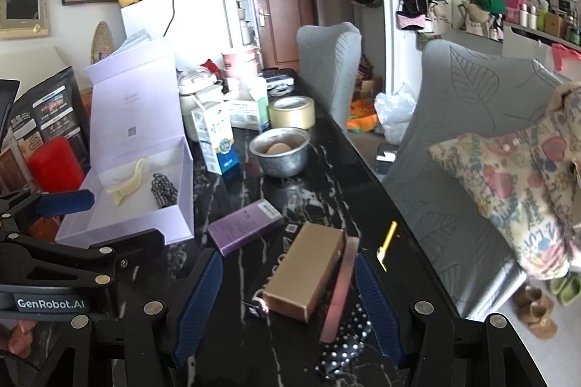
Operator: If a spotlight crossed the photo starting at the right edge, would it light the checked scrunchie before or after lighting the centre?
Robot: after
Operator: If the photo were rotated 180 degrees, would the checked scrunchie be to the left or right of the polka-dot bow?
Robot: right
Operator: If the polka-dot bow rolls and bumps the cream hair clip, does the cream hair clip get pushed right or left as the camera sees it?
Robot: left
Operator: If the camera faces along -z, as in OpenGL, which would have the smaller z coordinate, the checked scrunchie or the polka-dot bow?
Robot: the checked scrunchie
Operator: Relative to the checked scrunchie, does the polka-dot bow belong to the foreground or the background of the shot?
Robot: the foreground
